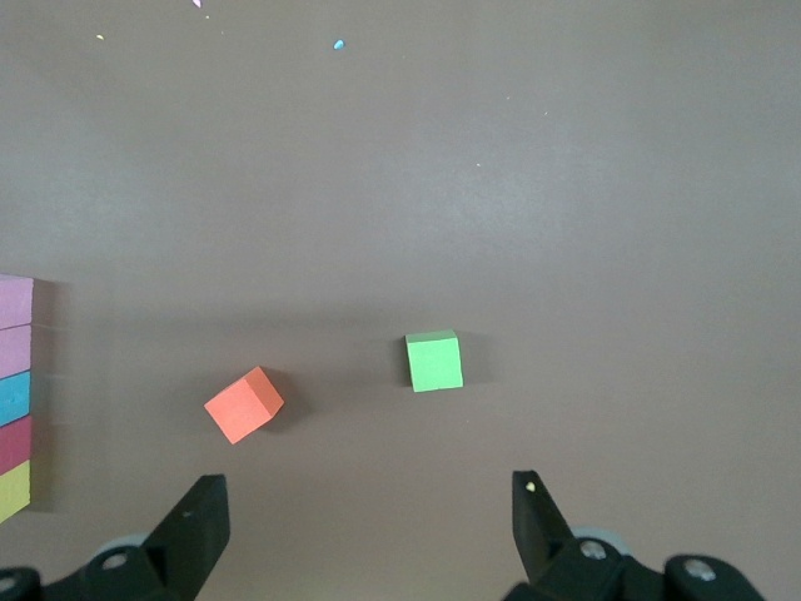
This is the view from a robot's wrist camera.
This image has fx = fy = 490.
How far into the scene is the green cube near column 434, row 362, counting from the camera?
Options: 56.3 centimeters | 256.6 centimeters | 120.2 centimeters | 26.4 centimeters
56.3 centimeters
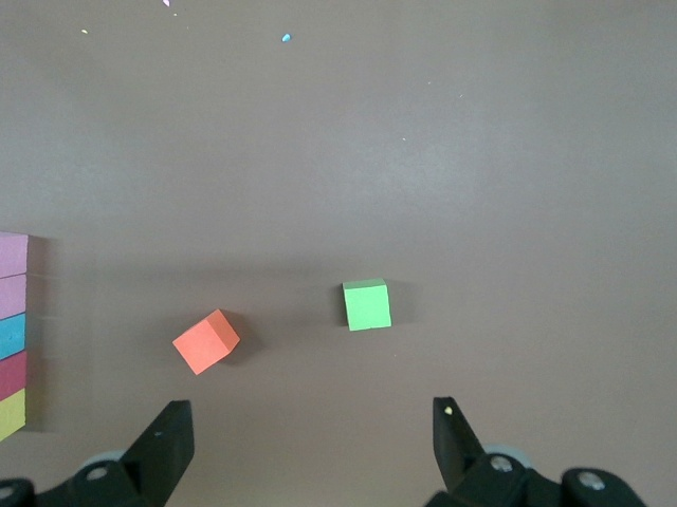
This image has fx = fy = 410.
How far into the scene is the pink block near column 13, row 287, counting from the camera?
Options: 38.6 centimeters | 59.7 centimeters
59.7 centimeters
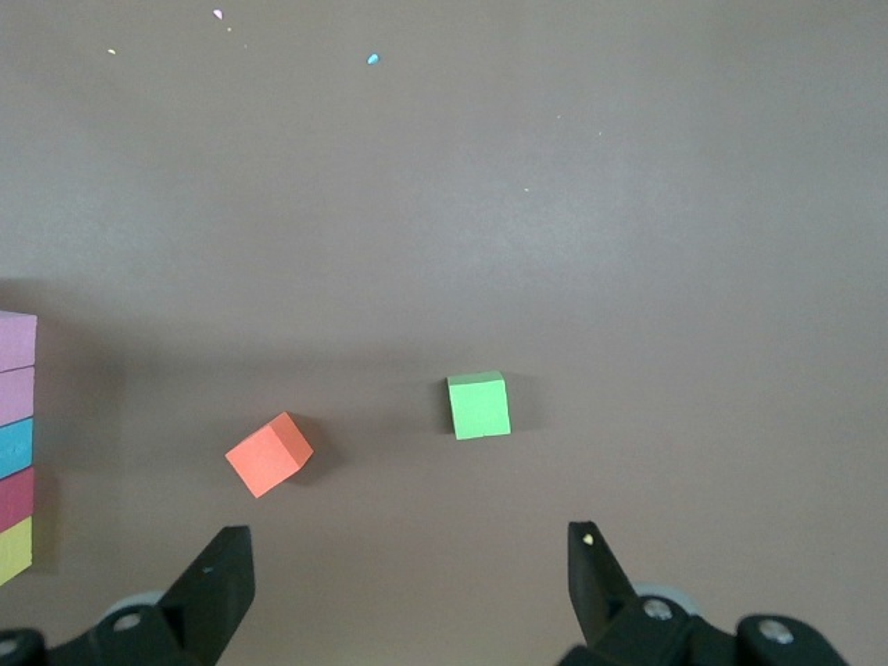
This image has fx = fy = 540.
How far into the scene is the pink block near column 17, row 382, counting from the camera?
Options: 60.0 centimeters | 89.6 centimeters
60.0 centimeters
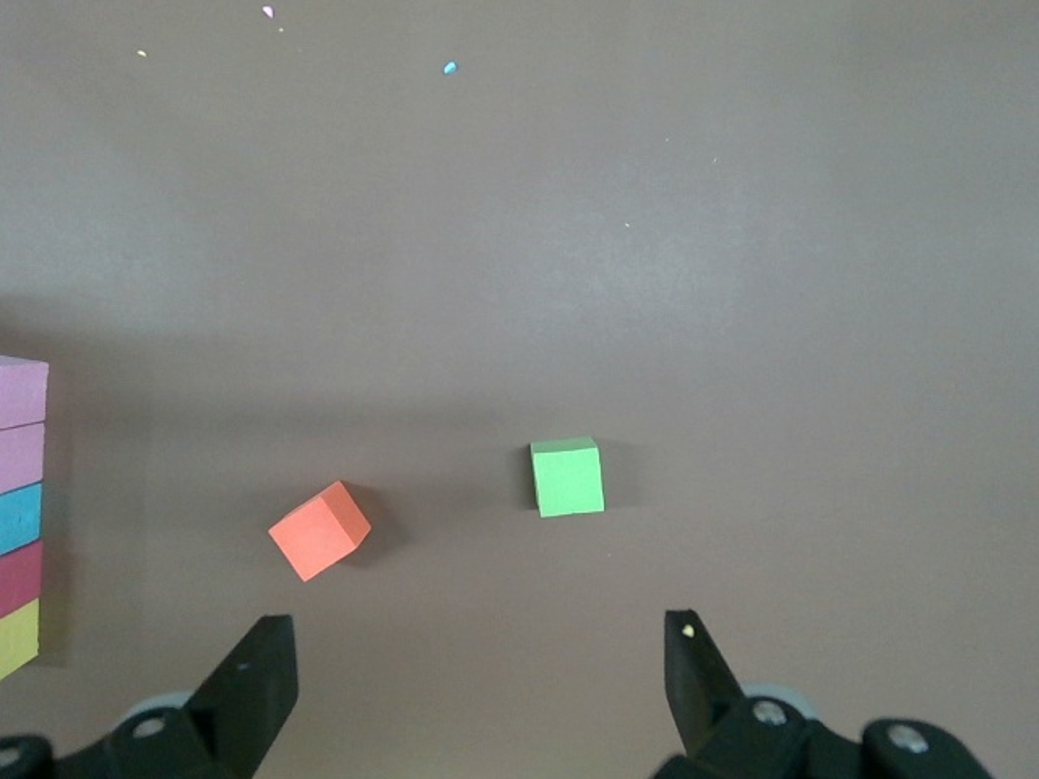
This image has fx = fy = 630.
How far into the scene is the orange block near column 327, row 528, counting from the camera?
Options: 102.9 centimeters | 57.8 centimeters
57.8 centimeters
